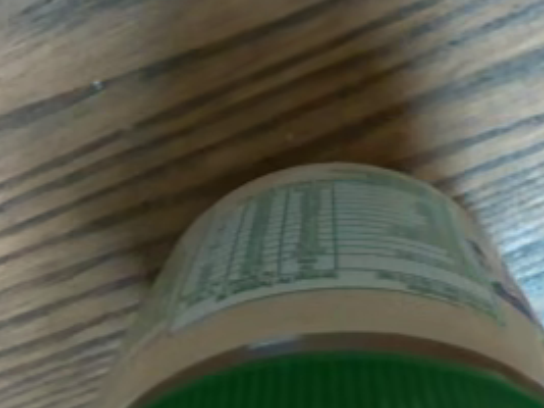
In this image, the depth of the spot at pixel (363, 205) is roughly 0.097 m.
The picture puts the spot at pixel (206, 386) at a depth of 0.063 m.
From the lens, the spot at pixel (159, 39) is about 0.113 m away.
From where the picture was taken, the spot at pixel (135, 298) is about 0.131 m away.
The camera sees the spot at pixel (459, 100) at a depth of 0.113 m.
